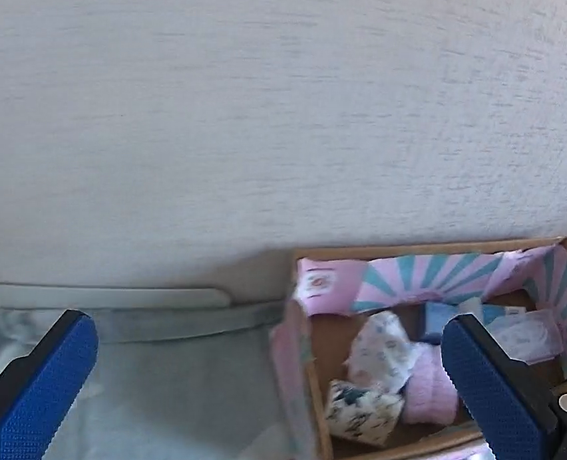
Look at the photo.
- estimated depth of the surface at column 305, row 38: 23.0 centimetres
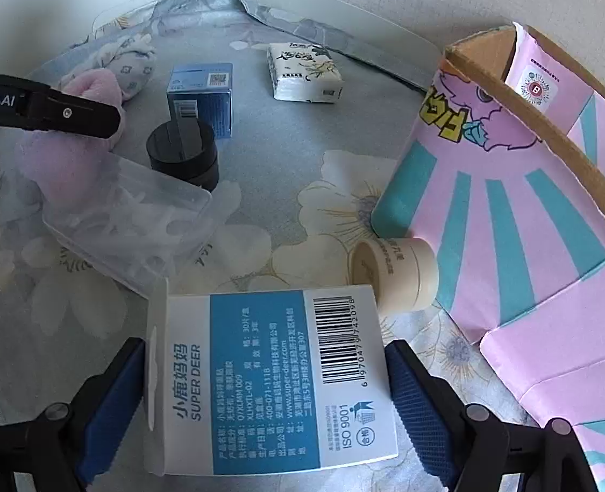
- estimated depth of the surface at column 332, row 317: 11.2 centimetres
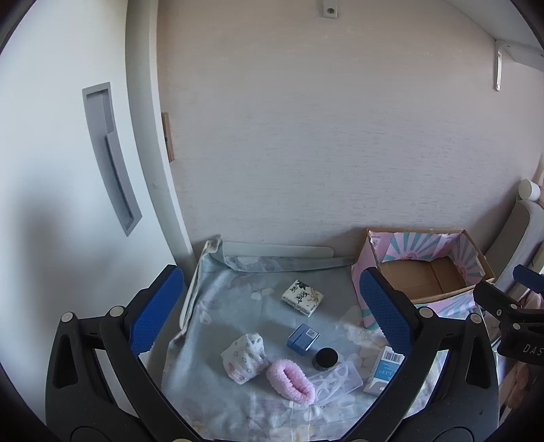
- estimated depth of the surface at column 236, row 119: 31.6 centimetres
